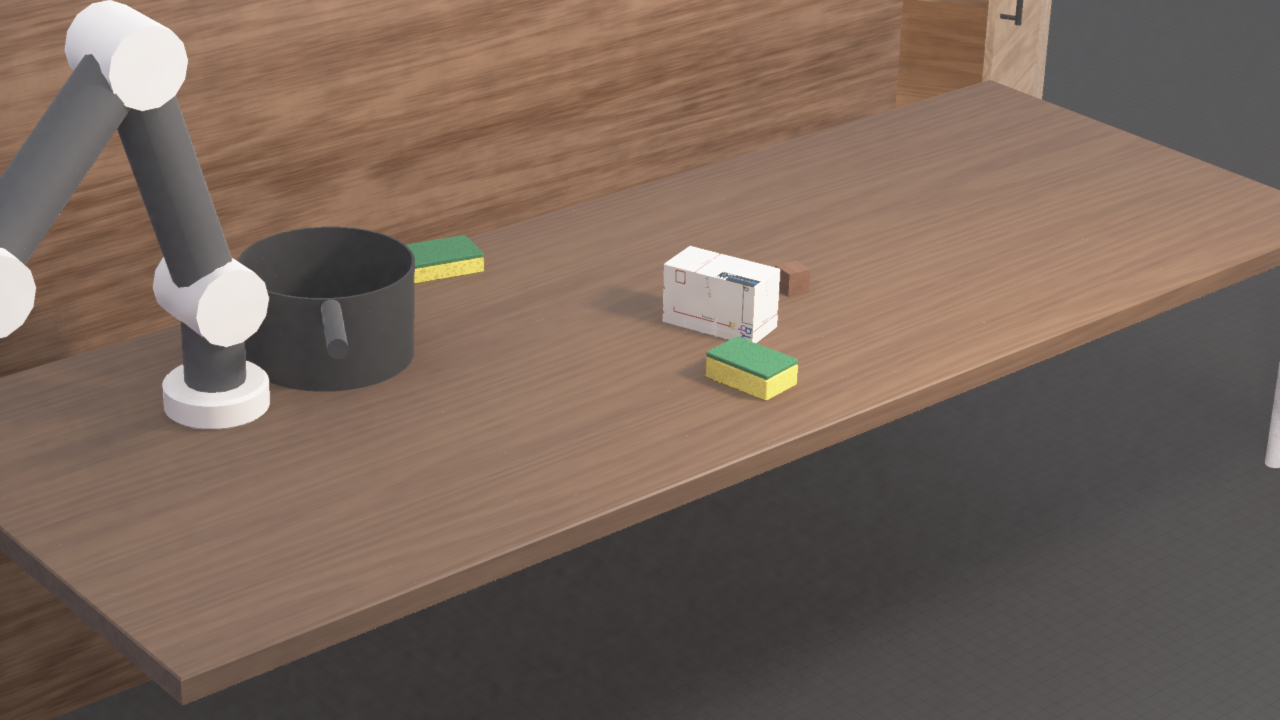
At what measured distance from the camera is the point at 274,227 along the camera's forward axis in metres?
3.309

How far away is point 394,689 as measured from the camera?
11.286 feet

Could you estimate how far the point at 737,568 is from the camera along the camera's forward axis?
374.0 cm

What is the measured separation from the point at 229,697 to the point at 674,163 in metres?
0.999

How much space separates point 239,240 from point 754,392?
2.552ft

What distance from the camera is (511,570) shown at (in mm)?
2583

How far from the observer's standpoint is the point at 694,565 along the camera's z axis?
374.5cm

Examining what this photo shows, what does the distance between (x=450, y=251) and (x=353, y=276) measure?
0.178 metres

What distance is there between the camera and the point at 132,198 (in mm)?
3152

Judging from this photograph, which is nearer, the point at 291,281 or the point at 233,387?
the point at 233,387

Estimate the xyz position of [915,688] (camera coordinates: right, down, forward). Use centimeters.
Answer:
(37.2, 44.3, 347.0)

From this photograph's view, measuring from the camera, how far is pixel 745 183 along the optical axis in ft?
11.289

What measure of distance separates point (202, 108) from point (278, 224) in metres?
0.209

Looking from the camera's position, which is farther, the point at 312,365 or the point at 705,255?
the point at 705,255

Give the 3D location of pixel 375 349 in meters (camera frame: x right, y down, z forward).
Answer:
(-0.295, -0.012, 2.869)

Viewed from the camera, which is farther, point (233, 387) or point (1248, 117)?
point (1248, 117)

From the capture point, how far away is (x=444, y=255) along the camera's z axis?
3.145 meters
